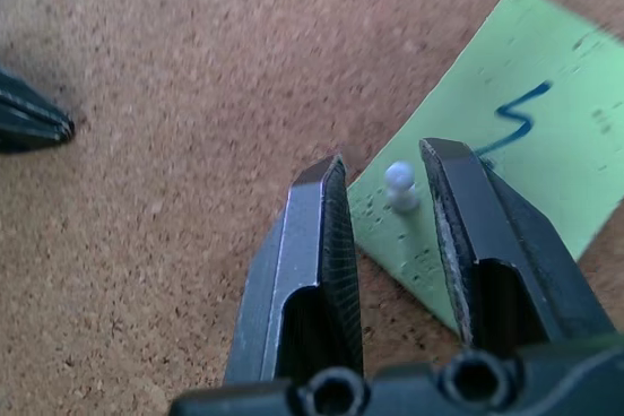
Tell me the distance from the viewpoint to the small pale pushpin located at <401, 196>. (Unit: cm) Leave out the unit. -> 12
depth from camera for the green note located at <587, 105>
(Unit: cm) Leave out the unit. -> 12
